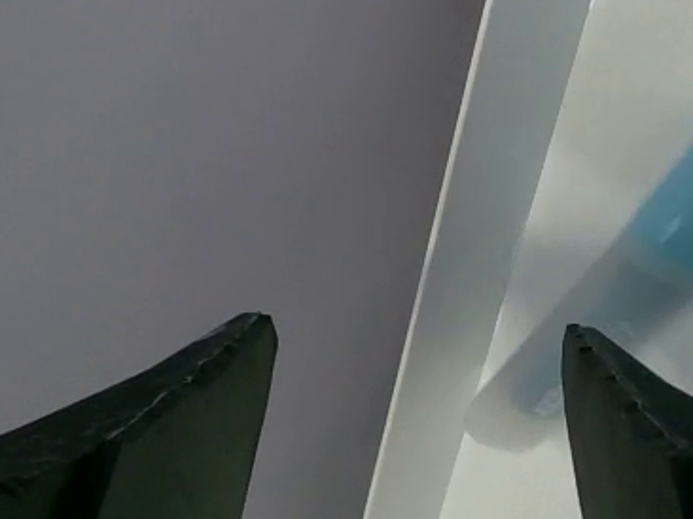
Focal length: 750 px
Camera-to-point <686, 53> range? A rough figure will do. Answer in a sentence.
The z-distance from the camera to point <686, 53> is 154 mm.
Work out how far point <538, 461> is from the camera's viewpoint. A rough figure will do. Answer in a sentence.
The camera depth at point <538, 461> is 204 mm.
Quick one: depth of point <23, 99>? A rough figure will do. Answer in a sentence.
In this image, the depth of point <23, 99> is roughly 169 mm.
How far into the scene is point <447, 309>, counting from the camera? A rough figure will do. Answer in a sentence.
From where the picture was taken, point <447, 309> is about 194 mm away.
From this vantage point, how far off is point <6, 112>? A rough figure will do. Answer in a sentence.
The camera depth at point <6, 112> is 168 mm.
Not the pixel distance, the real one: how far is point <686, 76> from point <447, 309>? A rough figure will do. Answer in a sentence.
The Euclidean distance from point <686, 76> to point <447, 309> measures 82 mm.
